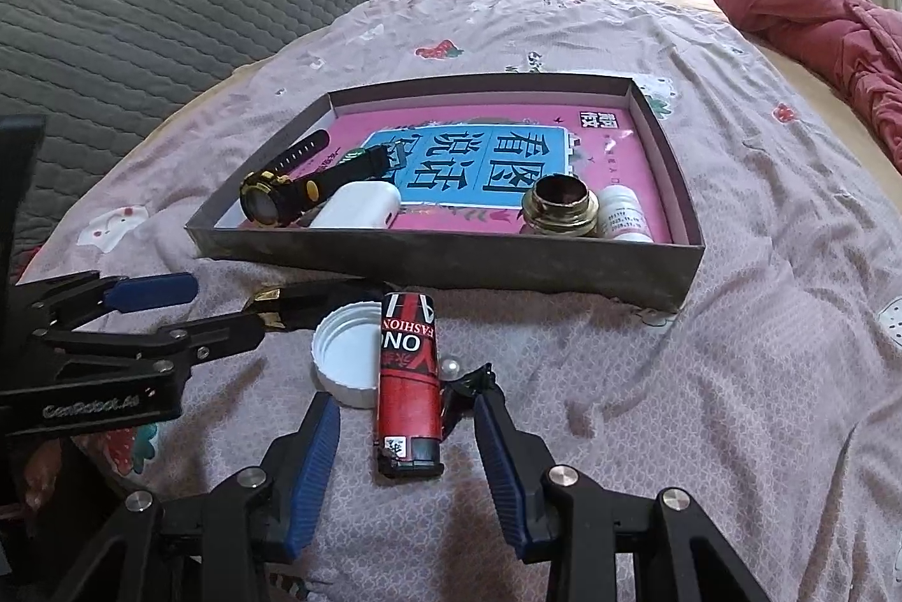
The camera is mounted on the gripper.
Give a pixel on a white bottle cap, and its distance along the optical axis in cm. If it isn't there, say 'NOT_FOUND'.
(346,352), 17.7 centimeters
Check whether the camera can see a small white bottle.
Yes.
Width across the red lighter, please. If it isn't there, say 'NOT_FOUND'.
Around 2.4 centimeters, I'd say.
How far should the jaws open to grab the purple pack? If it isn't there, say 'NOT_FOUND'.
NOT_FOUND
